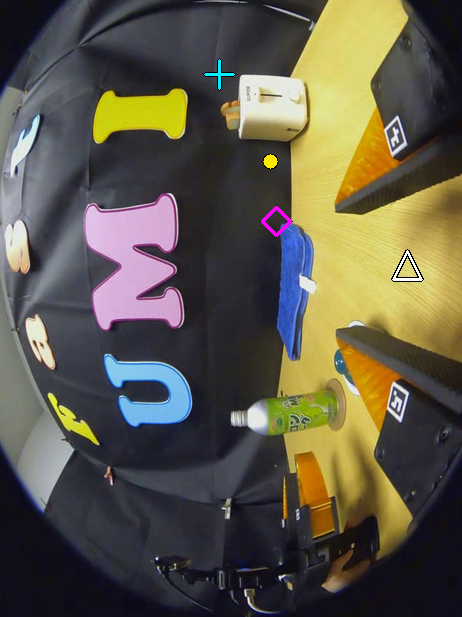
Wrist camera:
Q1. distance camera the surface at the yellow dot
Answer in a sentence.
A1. In camera coordinates, the surface at the yellow dot has a depth of 53.7 centimeters.

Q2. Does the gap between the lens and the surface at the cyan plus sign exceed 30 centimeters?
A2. Yes.

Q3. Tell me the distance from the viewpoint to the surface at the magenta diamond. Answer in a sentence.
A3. The surface at the magenta diamond lies at roughly 61.5 centimeters from the camera.

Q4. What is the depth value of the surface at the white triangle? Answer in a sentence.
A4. By my estimate, the surface at the white triangle is 17.0 centimeters from the camera.

